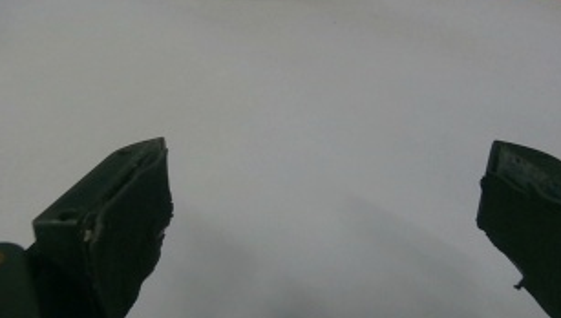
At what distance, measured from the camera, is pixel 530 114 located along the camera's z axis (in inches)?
8.68

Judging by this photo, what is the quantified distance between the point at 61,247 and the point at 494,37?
0.306 metres

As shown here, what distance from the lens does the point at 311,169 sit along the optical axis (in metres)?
0.187

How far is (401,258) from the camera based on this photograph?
156 mm

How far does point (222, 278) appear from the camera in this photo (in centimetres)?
14.8

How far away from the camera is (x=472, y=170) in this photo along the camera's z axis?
0.189m

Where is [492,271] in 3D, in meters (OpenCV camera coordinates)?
(0.082, 0.043, 0.154)

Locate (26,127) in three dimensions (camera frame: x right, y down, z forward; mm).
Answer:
(-129, -16, 200)

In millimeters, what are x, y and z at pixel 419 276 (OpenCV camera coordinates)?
(53, 44, 151)

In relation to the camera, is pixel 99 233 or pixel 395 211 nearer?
pixel 99 233

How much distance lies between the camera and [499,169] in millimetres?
88

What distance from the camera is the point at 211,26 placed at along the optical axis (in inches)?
10.91

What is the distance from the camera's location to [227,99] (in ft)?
0.725

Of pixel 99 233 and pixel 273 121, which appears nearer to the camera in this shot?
pixel 99 233

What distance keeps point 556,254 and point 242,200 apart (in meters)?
0.121

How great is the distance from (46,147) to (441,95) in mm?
213

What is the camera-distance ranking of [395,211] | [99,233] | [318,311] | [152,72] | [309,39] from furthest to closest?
[309,39] > [152,72] > [395,211] > [318,311] > [99,233]

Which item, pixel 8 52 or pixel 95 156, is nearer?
pixel 95 156

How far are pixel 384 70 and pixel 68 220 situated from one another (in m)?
0.218

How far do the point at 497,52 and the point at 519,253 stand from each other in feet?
0.749

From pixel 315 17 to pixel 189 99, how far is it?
0.128 m

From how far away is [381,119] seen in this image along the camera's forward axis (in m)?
0.213

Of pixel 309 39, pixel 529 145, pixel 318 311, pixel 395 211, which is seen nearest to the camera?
pixel 318 311
